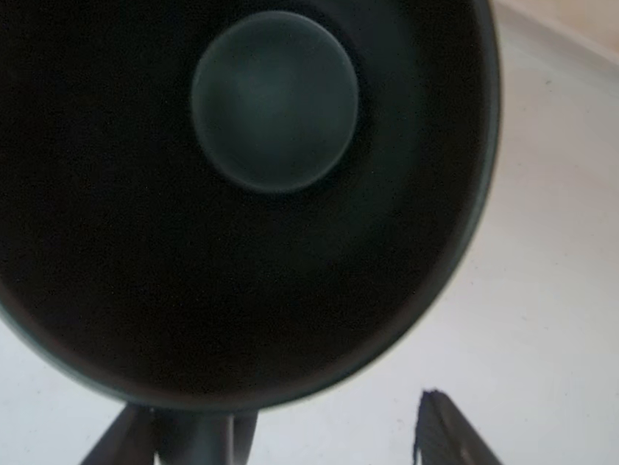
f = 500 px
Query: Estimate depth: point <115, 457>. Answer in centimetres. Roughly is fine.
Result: 8 cm
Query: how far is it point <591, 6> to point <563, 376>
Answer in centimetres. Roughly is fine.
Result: 12 cm
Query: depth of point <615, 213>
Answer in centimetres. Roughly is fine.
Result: 17 cm
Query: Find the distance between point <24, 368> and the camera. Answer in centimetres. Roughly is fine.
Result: 20 cm
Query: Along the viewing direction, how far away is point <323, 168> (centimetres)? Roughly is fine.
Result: 16 cm
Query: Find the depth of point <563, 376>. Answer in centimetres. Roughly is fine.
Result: 19 cm
